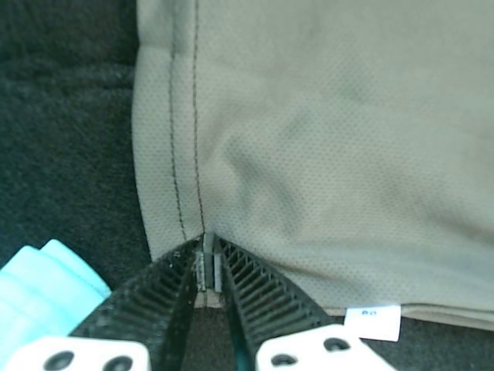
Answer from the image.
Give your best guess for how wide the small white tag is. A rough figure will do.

14mm

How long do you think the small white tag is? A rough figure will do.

25mm

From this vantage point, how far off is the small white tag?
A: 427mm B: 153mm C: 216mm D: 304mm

B

